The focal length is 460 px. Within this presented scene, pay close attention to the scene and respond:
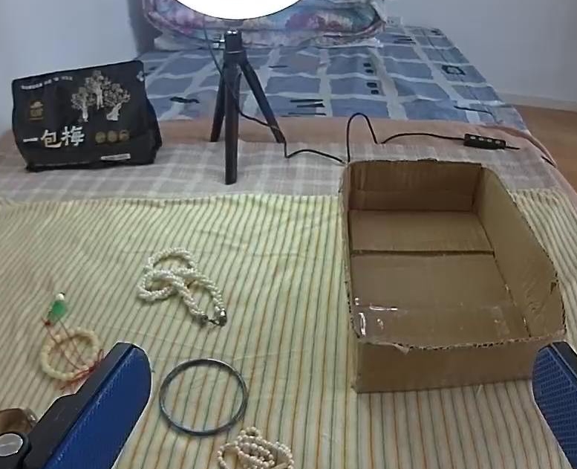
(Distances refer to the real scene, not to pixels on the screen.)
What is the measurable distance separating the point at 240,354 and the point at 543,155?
1.904ft

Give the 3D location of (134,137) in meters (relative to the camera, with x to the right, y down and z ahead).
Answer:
(-0.228, -0.139, 0.635)

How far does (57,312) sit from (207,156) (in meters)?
0.34

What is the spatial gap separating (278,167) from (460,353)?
0.40 meters

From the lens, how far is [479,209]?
0.49 meters

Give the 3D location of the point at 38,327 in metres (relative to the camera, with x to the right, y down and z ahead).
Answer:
(-0.245, 0.091, 0.393)

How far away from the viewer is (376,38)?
137.9 centimetres

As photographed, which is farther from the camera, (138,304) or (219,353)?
(138,304)

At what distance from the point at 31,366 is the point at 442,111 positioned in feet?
2.62

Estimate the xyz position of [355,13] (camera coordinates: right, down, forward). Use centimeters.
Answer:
(18.2, -63.7, 120.4)

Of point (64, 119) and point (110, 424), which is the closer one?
point (110, 424)

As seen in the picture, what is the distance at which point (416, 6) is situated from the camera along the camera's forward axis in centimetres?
158.1

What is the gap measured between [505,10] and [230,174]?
1.54 metres

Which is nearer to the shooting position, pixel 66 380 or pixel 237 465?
pixel 237 465

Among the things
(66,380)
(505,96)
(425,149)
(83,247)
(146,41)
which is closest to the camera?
(66,380)

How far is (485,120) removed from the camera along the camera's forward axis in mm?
802

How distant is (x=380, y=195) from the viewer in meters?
0.51

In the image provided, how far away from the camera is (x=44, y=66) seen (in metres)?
0.85

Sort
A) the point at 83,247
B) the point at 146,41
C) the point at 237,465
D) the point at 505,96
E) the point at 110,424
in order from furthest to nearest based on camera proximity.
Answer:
the point at 505,96, the point at 146,41, the point at 83,247, the point at 237,465, the point at 110,424

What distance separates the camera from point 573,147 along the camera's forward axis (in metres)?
1.42

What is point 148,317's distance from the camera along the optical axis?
404 millimetres

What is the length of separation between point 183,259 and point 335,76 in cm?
72.0

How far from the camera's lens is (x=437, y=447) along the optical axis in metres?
0.29
